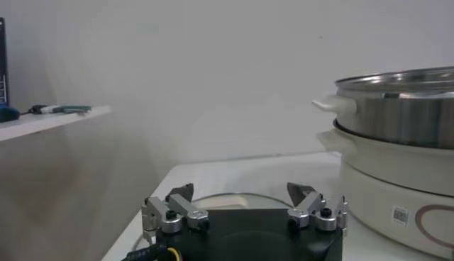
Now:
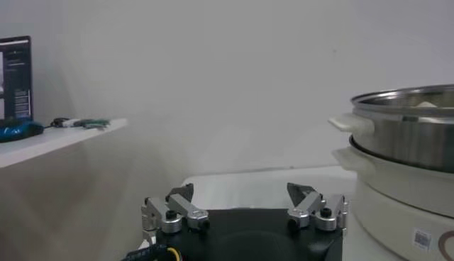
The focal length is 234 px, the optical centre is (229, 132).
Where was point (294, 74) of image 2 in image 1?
[280, 60]
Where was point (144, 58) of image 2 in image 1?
[127, 43]
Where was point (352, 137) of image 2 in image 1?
[336, 120]
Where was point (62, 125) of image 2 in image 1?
[40, 112]
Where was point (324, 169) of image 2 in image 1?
[310, 156]
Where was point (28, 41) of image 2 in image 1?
[2, 23]
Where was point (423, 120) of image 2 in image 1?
[404, 97]
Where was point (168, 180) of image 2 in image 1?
[154, 170]
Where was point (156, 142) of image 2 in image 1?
[141, 131]
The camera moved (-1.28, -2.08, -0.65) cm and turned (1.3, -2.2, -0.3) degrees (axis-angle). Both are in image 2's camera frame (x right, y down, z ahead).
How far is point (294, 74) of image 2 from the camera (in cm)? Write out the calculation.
In image 1: (280, 60)
Lens distortion: small
With the camera's turn undone = (280, 60) rotated by (-1.3, 2.2, 0.3) degrees = (289, 65)
Parallax in y = 65 - 74 = -9 px, too small to triangulate
Depth by eye ≈ 64.8 cm
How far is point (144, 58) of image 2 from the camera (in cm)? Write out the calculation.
In image 1: (127, 43)
Lens distortion: small
With the camera's turn undone = (127, 43) rotated by (-1.3, 2.2, 0.3) degrees = (139, 50)
Parallax in y = 50 - 58 = -8 px, too small to triangulate
Depth by eye ≈ 67.7 cm
